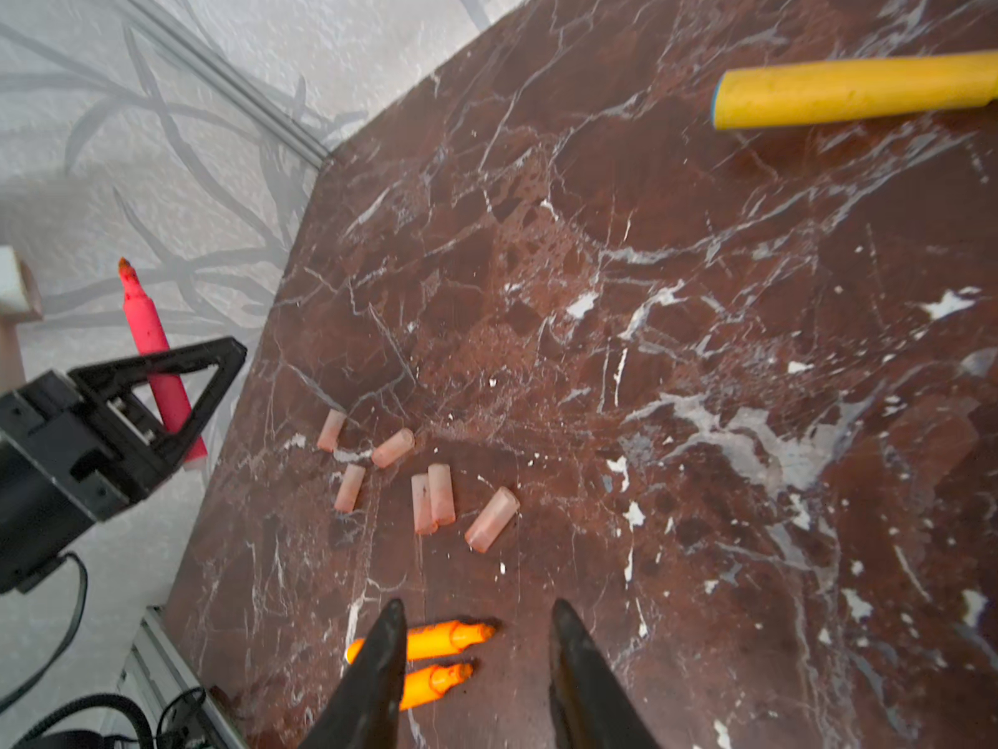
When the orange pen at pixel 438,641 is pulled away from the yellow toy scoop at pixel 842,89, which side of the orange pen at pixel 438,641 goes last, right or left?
right
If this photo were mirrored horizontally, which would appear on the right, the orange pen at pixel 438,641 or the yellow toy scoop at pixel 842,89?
the orange pen
